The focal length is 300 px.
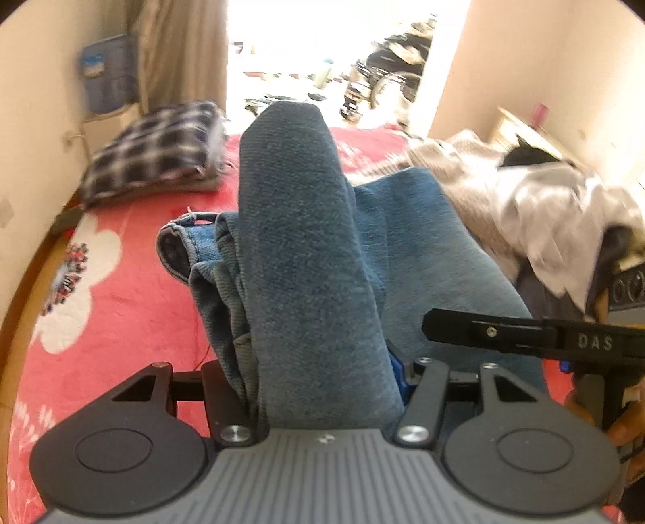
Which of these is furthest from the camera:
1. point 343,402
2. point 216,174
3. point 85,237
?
point 216,174

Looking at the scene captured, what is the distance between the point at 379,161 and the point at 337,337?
0.588 m

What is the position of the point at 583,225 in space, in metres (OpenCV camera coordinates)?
(0.419, -0.089, 0.354)

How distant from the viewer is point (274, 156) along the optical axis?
0.078 meters

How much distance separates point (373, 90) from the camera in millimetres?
1740

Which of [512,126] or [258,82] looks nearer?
[512,126]

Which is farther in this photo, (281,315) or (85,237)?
(85,237)

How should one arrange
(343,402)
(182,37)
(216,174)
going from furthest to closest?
1. (182,37)
2. (216,174)
3. (343,402)

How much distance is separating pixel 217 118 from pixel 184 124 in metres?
0.101

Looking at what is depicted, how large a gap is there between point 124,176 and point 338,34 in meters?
2.538

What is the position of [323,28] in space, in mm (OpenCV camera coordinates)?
(10, -2127, 1940)

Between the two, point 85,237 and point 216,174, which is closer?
point 85,237

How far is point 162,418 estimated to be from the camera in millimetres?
63

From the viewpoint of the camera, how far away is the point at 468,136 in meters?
0.616

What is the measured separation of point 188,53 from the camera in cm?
103.9

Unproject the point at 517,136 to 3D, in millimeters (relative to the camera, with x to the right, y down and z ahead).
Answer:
(1084, -802, 1325)

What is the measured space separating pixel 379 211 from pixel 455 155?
0.513 m

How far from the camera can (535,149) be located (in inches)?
18.17

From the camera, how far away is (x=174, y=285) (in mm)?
335

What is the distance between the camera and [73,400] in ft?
0.726

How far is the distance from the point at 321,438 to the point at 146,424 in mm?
42

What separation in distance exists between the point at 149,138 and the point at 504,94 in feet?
6.329

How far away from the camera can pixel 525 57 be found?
1170mm
